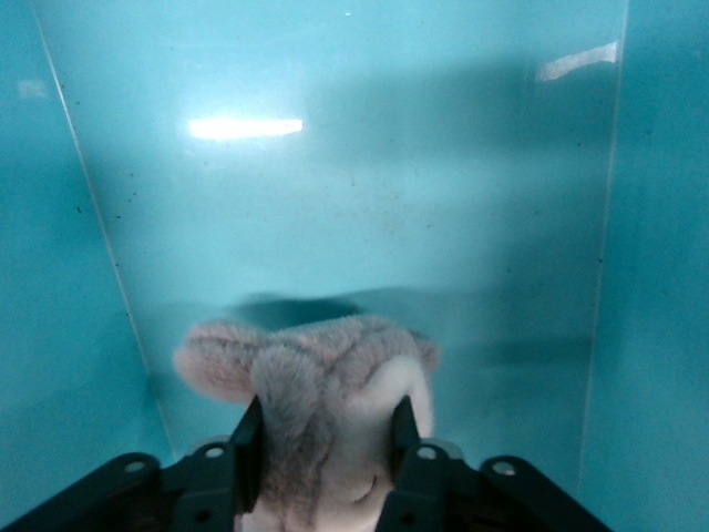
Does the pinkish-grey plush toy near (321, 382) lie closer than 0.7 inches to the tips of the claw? no
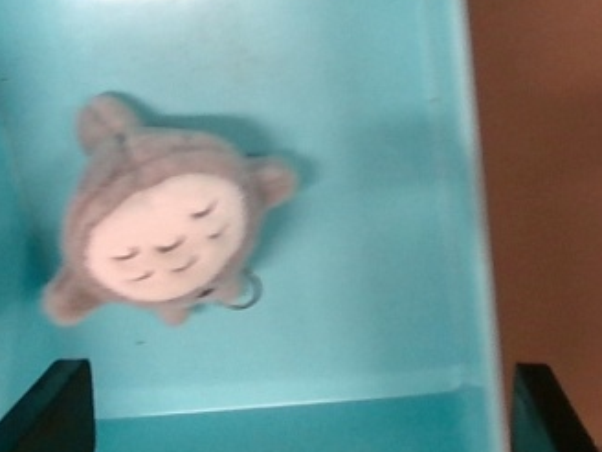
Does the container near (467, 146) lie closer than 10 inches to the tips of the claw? yes
